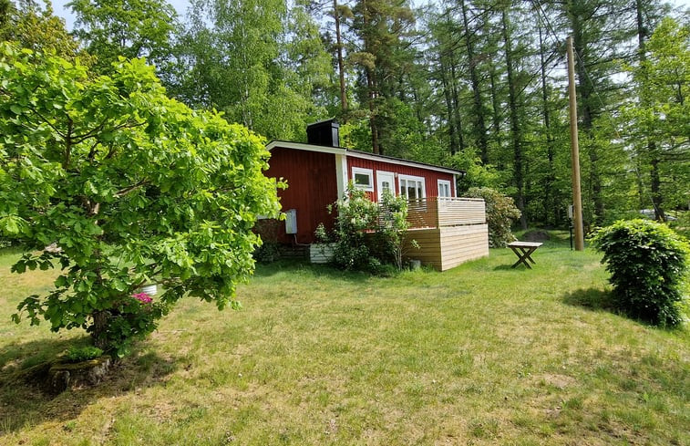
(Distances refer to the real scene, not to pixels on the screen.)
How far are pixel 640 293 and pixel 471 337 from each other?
3.44 meters

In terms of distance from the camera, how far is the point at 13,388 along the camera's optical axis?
10.5 feet

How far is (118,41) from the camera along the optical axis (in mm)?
19188

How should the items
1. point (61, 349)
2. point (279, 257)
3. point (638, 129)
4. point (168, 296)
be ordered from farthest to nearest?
point (638, 129) > point (279, 257) > point (61, 349) > point (168, 296)

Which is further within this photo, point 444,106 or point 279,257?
point 444,106

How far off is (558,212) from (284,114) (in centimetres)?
1931

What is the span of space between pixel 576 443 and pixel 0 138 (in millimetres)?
4568

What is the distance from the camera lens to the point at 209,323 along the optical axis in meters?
5.15

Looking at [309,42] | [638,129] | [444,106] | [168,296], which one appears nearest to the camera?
[168,296]

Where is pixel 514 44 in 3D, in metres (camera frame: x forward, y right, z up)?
(22.05, 10.84, 11.42)

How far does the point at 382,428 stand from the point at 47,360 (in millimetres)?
3708

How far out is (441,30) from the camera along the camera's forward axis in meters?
23.5

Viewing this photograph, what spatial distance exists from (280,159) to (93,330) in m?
8.97

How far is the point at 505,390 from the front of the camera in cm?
318

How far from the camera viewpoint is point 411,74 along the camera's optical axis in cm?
2383

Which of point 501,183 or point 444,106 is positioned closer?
point 501,183

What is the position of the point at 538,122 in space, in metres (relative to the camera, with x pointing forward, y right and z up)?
(22.86, 12.81, 6.65)

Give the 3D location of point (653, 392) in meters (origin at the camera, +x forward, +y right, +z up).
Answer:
(3.24, 2.90, -1.59)

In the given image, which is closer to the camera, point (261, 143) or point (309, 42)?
point (261, 143)

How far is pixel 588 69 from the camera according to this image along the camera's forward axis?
62.2 feet

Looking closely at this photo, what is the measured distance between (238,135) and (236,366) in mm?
2473

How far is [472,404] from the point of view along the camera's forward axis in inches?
116

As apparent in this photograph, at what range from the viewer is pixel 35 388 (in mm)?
3197
